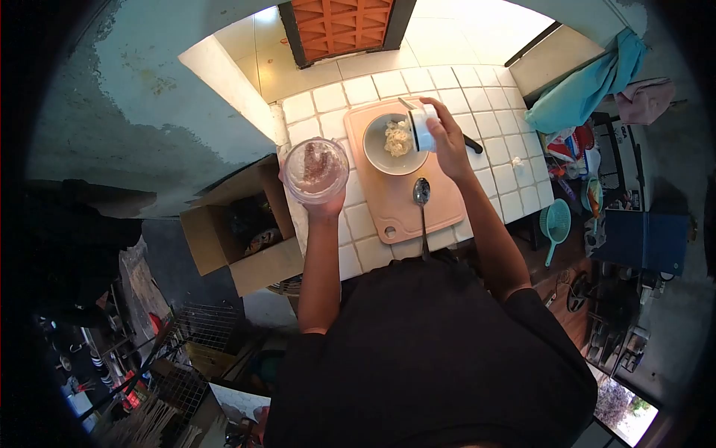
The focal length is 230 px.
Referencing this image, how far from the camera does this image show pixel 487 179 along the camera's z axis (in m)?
0.567

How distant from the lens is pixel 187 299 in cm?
135.7

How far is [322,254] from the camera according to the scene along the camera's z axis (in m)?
0.403

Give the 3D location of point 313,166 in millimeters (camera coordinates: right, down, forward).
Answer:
(-109, -107, 399)

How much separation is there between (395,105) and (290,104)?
0.276 meters

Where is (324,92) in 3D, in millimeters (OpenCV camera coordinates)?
(-127, -349, 519)

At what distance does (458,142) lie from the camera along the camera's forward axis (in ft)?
1.138

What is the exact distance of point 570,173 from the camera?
652mm

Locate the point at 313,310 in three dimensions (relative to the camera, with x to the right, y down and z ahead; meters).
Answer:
(-0.107, 0.150, 0.379)

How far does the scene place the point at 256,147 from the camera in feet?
1.708

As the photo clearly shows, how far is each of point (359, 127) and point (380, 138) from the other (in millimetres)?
64

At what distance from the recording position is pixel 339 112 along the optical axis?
525 mm

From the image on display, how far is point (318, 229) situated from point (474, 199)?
0.278 meters

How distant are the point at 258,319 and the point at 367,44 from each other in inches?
85.09

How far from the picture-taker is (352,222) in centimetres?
54.2

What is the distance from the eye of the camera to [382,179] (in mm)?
538

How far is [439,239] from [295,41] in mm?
1422

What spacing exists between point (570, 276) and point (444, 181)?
92.86 inches
